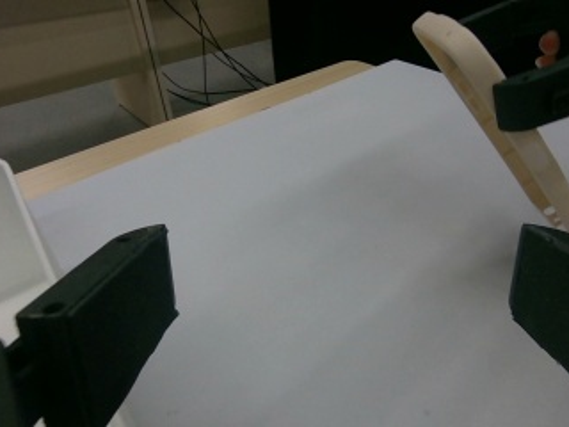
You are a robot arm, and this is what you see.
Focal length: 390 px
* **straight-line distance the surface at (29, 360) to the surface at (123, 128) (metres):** 2.04
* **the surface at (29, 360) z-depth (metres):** 0.06
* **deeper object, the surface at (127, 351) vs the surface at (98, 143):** surface at (98, 143)
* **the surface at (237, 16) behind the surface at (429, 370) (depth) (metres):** 1.53
